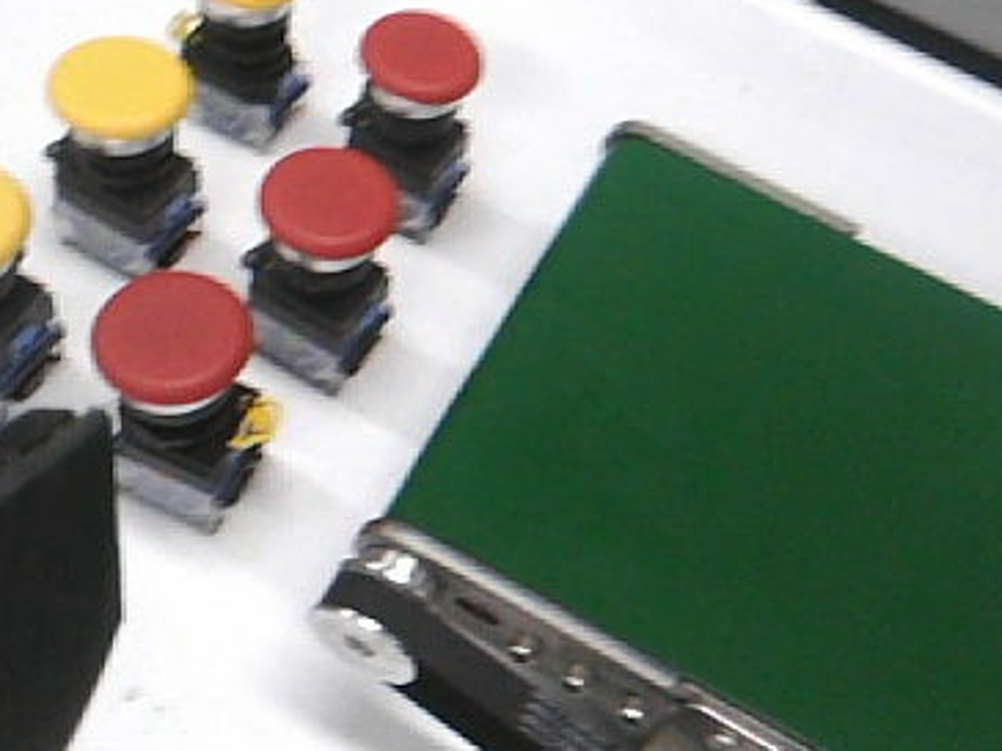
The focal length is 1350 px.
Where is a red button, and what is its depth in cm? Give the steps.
Position in the image: (172, 334)
Opposite edges: (94, 338), (251, 338)
Size in the image = 251 - 94 = 157 px
Real size ≈ 3.6 cm
Distance from the camera = focal length * real size / size in the image = 1350 * 3.6 / 157 = 31.0 cm
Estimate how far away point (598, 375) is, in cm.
35.4
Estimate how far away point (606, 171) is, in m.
0.400
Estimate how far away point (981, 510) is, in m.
0.354
